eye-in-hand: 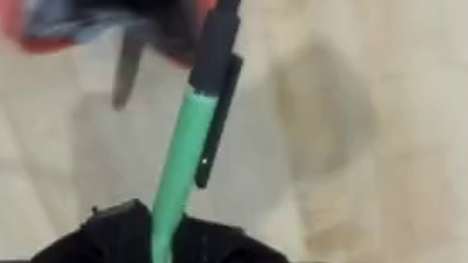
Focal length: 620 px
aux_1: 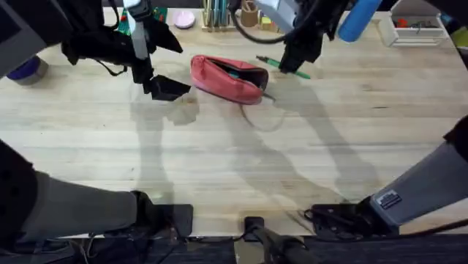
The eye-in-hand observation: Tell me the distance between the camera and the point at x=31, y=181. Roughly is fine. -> Roughly 32cm
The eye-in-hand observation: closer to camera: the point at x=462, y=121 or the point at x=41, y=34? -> The point at x=41, y=34
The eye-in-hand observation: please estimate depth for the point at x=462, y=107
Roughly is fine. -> Roughly 35cm
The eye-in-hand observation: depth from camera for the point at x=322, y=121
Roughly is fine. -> Roughly 34cm
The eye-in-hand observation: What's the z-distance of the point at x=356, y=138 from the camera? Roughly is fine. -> Roughly 35cm
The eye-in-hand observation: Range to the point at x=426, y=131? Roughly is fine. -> Roughly 35cm
